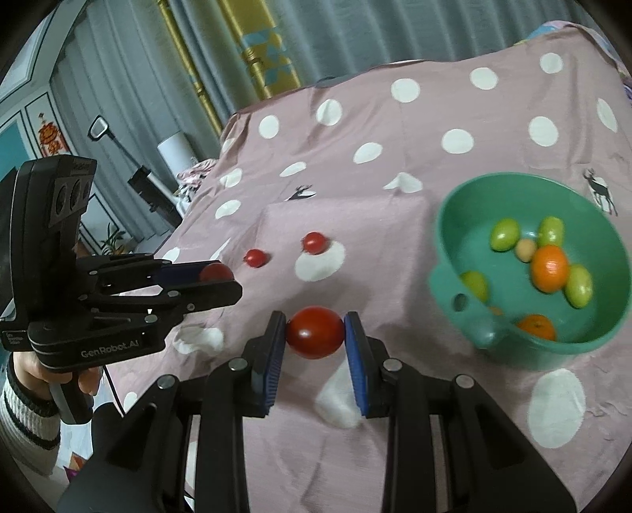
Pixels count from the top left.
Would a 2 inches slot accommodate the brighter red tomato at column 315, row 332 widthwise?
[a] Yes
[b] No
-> a
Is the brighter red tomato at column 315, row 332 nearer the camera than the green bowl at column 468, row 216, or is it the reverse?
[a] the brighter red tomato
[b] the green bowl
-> a
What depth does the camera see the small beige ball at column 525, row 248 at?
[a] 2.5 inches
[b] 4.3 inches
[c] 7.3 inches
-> c
